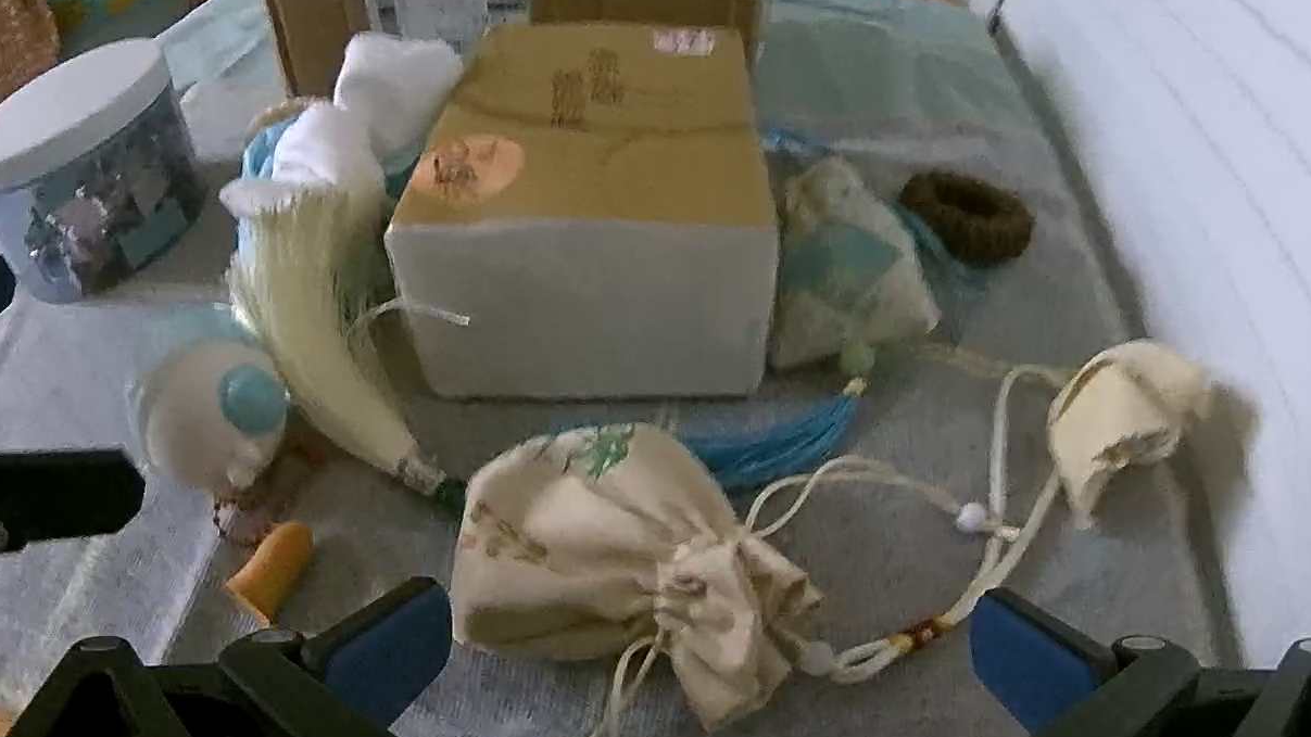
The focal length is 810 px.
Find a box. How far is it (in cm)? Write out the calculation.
Position in the image: (588, 200)
Edges: (395, 214), (774, 207)
Apparent size = sqrt((774 - 395)^2 + (214 - 207)^2) = 379 px
Physical size: about 9.3 cm
Depth = focal length * physical size / apparent size = 810 * 9.3 / 379 = 19.9 cm
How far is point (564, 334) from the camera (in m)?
0.207
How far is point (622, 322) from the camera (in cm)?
20.5
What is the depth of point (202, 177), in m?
0.306
